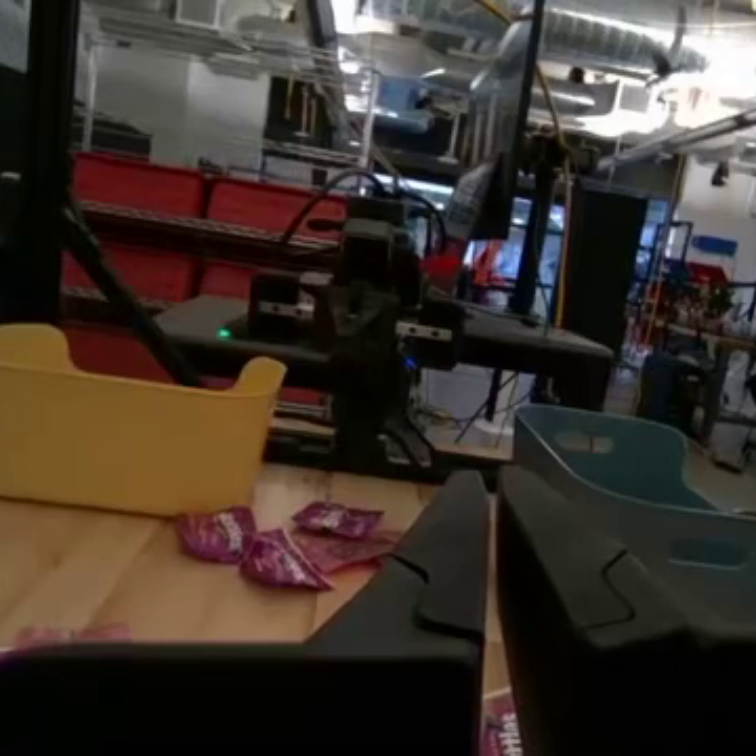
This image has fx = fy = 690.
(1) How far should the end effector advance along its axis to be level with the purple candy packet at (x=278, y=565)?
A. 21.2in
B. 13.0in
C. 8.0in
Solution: B
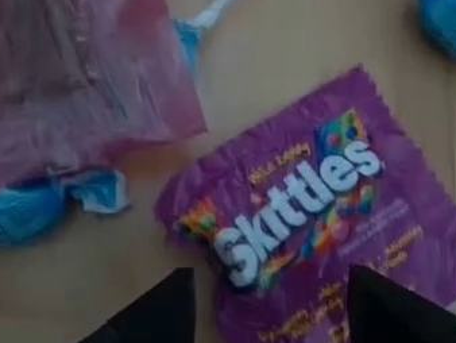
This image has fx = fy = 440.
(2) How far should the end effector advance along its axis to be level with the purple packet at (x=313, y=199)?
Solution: 0.6in
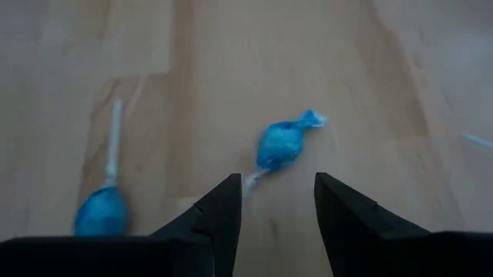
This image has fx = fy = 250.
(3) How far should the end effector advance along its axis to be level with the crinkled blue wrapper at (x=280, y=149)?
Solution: 0.6in
